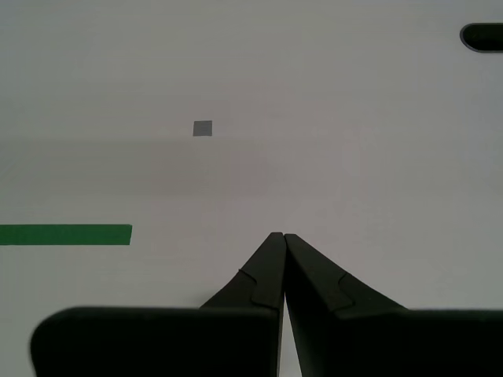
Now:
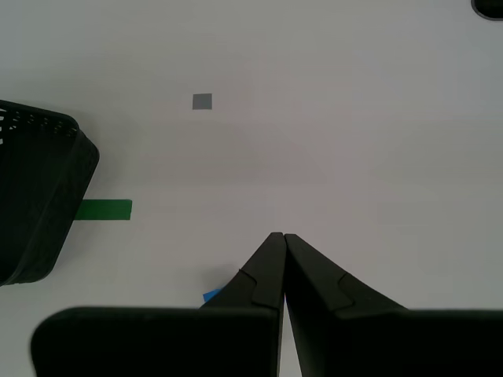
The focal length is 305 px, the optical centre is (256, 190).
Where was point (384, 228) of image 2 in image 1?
[383, 253]
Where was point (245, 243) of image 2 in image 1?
hidden
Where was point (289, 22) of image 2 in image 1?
[288, 51]
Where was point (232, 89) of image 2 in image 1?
[232, 116]
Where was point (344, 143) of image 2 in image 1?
[342, 169]
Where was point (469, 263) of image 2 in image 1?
[469, 289]
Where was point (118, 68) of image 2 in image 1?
[121, 94]
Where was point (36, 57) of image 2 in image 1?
[41, 83]
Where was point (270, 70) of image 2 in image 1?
[270, 97]
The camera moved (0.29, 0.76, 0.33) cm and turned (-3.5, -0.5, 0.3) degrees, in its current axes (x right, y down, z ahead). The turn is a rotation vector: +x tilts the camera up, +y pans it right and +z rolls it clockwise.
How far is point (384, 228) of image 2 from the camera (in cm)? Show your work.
Same point in image 1: (383, 253)
Lens distortion: small
With the camera's turn undone = (383, 253) rotated by (3.5, 0.5, -0.3) degrees = (385, 233)
Parallax in y = 233 − 228 = 5 px, too small to triangulate
Depth ≈ 34.5 cm
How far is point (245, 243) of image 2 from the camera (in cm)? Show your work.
Same point in image 1: hidden, so can't triangulate
Depth ≈ 34.3 cm
